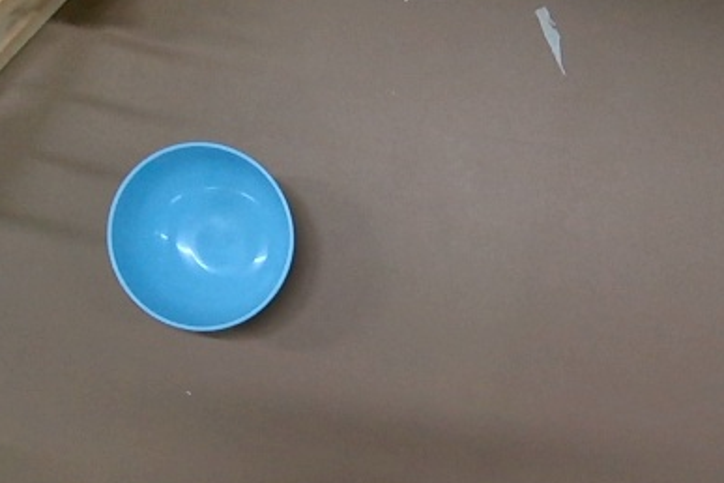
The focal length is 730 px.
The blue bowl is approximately 131 millimeters in width.
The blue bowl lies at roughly 551 millimeters from the camera.
